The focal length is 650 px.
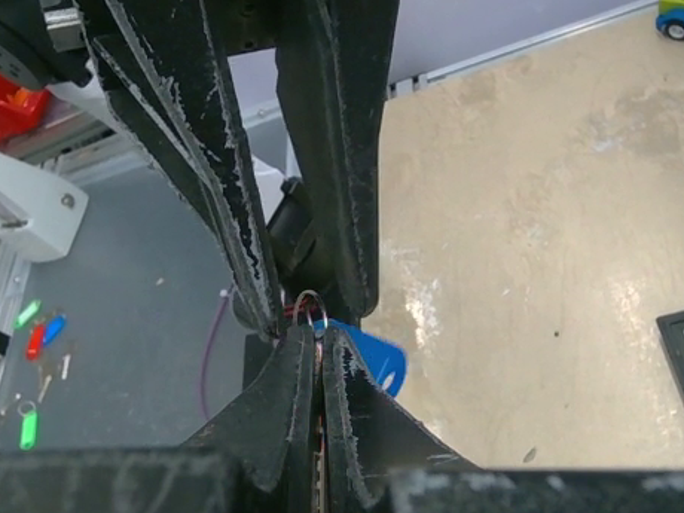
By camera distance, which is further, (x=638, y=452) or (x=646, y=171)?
(x=646, y=171)

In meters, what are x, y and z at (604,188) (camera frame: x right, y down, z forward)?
(0.240, -0.063, 0.597)

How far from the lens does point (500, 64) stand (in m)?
0.730

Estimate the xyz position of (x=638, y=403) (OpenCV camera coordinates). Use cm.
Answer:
(22.6, 11.2, 49.5)

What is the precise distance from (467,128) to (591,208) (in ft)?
0.563

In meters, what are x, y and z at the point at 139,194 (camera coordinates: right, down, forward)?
(-0.280, -0.086, 0.883)

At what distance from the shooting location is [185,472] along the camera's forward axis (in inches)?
1.39

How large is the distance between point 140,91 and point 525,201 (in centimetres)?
53.0

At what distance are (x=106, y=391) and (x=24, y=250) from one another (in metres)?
0.290

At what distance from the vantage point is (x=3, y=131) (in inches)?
47.00

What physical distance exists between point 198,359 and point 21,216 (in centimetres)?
34.5

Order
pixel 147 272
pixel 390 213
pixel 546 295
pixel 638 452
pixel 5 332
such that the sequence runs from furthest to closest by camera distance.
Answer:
pixel 5 332 → pixel 147 272 → pixel 390 213 → pixel 546 295 → pixel 638 452

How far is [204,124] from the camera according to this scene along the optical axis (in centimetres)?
12.3

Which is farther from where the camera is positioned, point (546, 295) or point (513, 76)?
point (513, 76)

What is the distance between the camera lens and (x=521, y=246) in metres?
0.604

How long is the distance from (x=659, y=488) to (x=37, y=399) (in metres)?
0.844

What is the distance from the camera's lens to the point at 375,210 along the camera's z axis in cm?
14.2

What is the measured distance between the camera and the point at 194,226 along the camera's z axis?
799mm

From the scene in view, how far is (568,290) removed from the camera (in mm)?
564

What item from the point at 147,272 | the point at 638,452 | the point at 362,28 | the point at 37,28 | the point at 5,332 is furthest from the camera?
the point at 5,332

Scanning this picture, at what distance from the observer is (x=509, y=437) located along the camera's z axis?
20.60 inches

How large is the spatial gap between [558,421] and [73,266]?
0.652m

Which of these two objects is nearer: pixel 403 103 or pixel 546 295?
pixel 546 295
